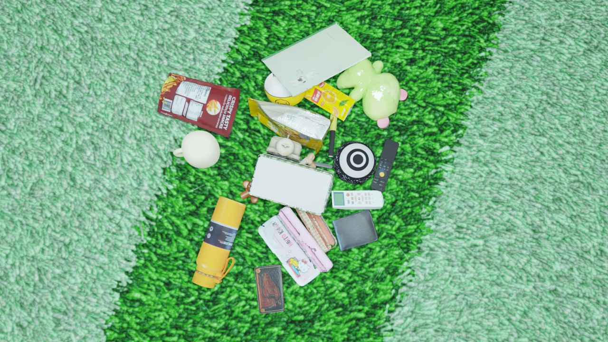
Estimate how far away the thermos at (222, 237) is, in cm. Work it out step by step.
Opposite edges: (235, 201), (206, 287)
Physical span parallel to the image plane ≈ 23.9 cm
Span in pixels = √((235 - 206)² + (287 - 201)²) = 91 px
Focal length ≈ 440 px
Depth = focal length × physical span / span in pixels = 440 × 23.9 / 91 = 115.6 cm
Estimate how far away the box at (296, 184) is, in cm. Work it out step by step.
Opposite edges: (253, 172), (330, 195)
Physical span parallel to the image plane ≈ 20.5 cm
Span in pixels = √((330 - 253)² + (195 - 172)²) = 80 px
Depth = focal length × physical span / span in pixels = 440 × 20.5 / 80 = 112.8 cm
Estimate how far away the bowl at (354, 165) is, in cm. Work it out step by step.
Opposite edges: (333, 162), (375, 162)
Physical span parallel to the image plane ≈ 11.7 cm
Span in pixels = 375 - 333 = 42 px
Depth = focal length × physical span / span in pixels = 440 × 11.7 / 42 = 122.6 cm
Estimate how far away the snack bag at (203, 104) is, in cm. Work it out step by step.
Opposite edges: (159, 94), (235, 113)
Physical span parallel to the image plane ≈ 21.5 cm
Span in pixels = √((235 - 159)² + (113 - 94)²) = 78 px
Depth = focal length × physical span / span in pixels = 440 × 21.5 / 78 = 121.3 cm
